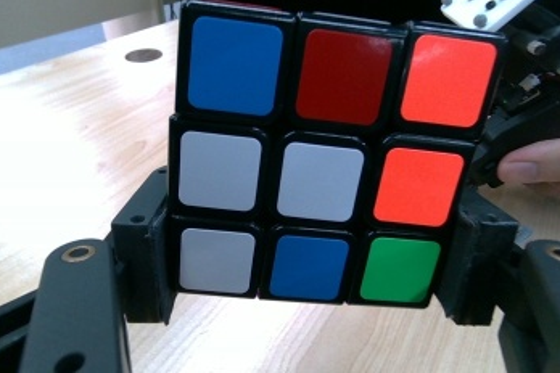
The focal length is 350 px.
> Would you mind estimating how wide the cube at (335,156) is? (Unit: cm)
around 6.5 cm
